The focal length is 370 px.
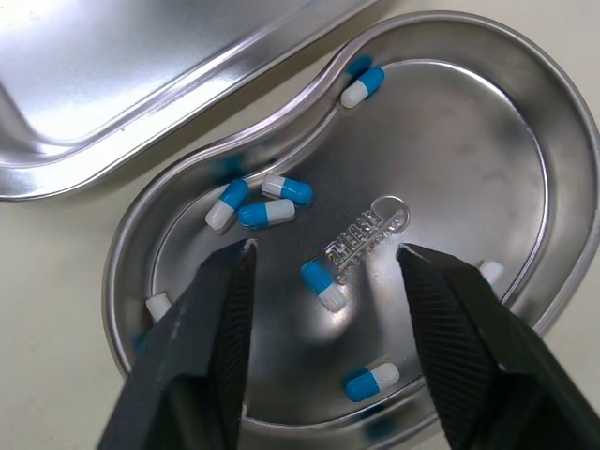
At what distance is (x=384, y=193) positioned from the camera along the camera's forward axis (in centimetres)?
13.9

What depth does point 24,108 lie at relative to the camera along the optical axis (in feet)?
0.466

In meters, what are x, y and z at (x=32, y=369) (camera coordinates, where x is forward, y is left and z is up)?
(0.125, 0.092, -0.050)

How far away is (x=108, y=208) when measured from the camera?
136 mm

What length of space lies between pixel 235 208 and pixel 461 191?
0.086 m

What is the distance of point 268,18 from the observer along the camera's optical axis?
152mm

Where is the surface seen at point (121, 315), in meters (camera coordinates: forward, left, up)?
(0.112, 0.055, -0.028)

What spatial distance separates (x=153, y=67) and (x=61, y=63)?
0.122 feet

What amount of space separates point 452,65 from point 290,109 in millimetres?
74

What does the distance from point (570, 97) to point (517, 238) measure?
0.177ft

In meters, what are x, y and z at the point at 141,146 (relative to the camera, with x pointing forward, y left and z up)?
(0.118, 0.051, 0.026)

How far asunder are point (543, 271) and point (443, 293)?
0.242ft

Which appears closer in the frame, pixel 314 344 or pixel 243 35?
pixel 314 344

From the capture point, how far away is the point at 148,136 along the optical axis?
0.118m

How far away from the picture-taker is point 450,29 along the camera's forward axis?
0.450 ft

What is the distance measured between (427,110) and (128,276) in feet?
0.412

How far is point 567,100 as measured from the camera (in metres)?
0.130

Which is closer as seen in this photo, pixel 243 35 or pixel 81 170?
pixel 81 170

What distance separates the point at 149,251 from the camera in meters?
0.126

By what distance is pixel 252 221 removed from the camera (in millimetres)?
132
